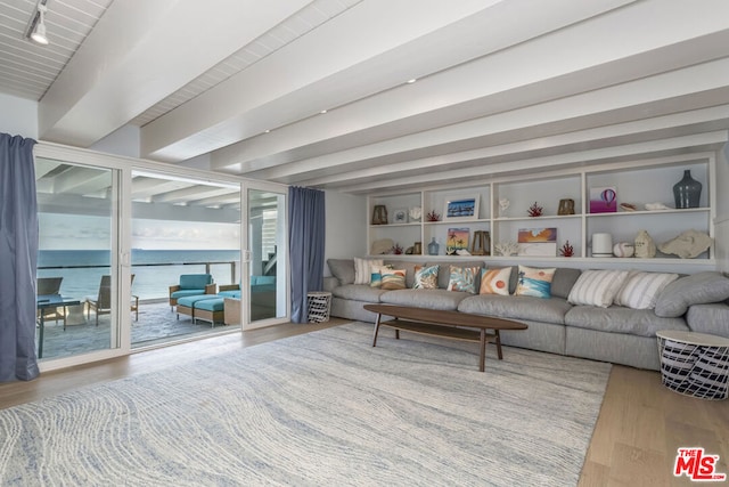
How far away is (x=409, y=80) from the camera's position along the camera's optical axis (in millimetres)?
2078

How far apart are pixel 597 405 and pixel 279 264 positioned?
419 centimetres

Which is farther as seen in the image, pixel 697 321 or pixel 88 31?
pixel 697 321

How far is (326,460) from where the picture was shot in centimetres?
180

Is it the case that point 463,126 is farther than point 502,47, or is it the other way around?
point 463,126

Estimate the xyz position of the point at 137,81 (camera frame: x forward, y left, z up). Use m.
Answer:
(2.08, 1.36, 0.97)

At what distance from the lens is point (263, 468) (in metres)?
1.73

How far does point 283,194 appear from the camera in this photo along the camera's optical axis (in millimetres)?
5332

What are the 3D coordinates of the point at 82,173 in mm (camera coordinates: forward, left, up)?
(3484, 2816, 694)

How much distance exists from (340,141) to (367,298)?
101 inches

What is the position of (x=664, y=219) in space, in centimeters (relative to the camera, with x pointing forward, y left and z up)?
(396, -341, 27)

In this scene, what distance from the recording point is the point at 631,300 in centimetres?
340

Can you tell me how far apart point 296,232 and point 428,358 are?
9.21ft

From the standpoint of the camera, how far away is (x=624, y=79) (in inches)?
80.9

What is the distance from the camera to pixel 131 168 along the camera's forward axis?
3713 mm

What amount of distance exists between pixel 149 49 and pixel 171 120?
1.60m

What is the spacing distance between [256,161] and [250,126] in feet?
3.87

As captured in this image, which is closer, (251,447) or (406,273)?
(251,447)

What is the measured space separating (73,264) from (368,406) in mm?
3203

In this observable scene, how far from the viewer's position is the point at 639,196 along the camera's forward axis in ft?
13.5

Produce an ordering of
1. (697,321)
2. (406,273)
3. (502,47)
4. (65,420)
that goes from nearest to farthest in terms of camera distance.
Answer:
(502,47) → (65,420) → (697,321) → (406,273)

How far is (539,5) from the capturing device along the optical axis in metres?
1.47

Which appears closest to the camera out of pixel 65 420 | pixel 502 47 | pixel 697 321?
pixel 502 47
